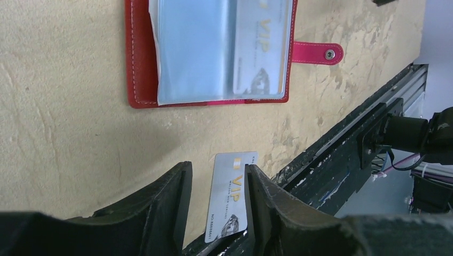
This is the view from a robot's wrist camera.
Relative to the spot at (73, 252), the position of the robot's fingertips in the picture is higher.
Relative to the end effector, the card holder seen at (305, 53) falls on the right.
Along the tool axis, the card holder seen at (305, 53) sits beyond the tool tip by 13.8 cm.
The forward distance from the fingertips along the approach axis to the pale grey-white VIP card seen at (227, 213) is 0.8 cm.
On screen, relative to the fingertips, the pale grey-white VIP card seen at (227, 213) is lower.
